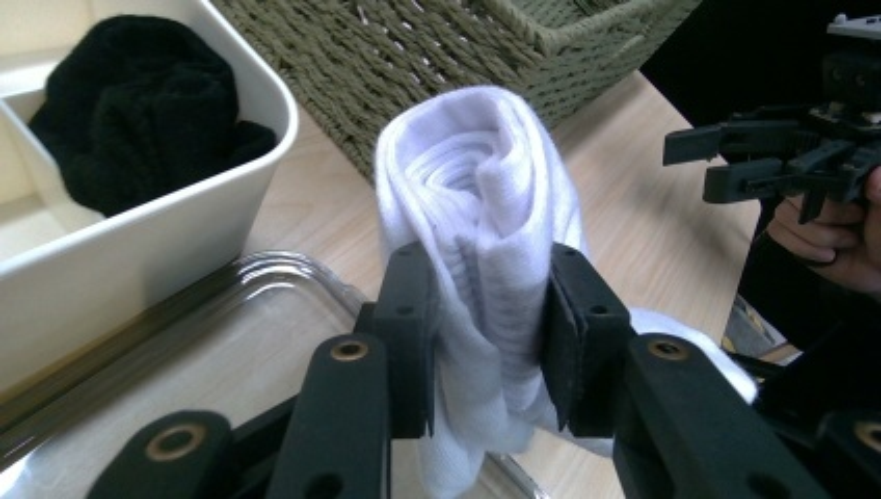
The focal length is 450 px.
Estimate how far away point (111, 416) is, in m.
0.14
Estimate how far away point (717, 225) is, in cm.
40.1
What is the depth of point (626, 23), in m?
0.23
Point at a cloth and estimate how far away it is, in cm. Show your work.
Location: (138, 129)
Edges: (58, 161), (226, 62)
Apparent size = √((226 - 58)² + (161 - 62)²) = 195 px
Physical size ≈ 5.7 cm
Depth = focal length × physical size / apparent size = 450 × 5.7 / 195 = 13.2 cm
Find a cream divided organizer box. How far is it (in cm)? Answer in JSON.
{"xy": [92, 267], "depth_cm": 10.9}
